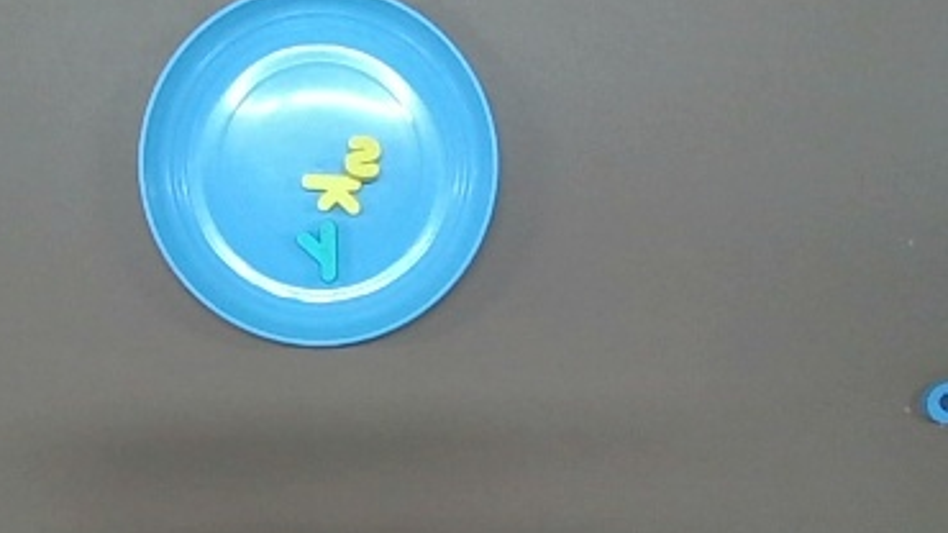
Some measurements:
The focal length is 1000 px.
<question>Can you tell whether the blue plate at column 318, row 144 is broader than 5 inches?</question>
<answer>Yes.</answer>
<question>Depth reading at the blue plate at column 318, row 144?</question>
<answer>22.1 inches.</answer>
